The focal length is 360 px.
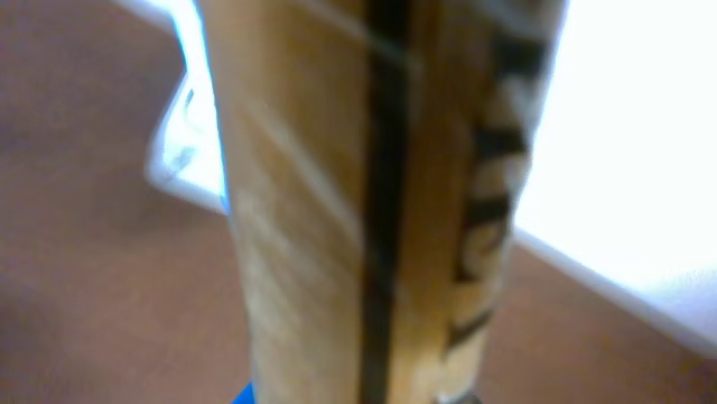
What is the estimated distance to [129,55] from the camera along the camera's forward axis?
1.046ft

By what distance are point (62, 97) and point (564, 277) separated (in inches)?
24.28

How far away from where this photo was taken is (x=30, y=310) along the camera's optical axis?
0.222 m

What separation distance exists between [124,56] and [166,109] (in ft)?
0.194

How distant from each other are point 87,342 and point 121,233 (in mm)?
74

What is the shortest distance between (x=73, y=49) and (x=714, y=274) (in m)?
0.715

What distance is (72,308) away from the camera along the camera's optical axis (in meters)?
0.233

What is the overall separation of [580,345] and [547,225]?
18.7 centimetres

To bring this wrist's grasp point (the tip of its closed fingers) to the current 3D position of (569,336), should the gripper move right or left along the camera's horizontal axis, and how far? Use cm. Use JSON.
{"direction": "right", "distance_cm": 28.9}

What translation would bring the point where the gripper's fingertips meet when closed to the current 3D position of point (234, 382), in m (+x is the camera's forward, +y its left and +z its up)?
(0.169, 0.088, -0.097)

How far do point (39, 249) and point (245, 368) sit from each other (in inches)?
6.30

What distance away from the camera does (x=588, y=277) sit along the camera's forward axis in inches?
20.39

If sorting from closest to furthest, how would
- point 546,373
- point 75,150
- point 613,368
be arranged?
1. point 75,150
2. point 546,373
3. point 613,368

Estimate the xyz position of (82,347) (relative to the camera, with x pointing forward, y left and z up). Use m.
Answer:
(0.228, 0.173, -0.093)

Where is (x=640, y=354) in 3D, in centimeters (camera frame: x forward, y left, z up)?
(55.6, -44.1, -23.7)

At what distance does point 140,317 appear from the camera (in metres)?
0.250

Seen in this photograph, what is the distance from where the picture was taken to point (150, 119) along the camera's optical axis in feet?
1.005

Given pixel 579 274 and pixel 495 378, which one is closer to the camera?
pixel 495 378

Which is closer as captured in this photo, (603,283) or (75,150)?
(75,150)

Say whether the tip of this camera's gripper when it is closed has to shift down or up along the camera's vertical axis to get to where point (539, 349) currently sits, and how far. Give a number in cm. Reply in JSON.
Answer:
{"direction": "down", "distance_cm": 14.8}

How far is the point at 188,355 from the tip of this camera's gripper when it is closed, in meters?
0.213

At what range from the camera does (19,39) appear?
0.916 ft

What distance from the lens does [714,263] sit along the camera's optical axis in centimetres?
42.1

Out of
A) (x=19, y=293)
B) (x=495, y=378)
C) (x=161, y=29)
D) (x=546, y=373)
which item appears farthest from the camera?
(x=546, y=373)

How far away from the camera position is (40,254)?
23.5 cm

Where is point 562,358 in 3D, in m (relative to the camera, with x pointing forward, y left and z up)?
(0.461, -0.266, -0.202)

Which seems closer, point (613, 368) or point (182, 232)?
point (182, 232)
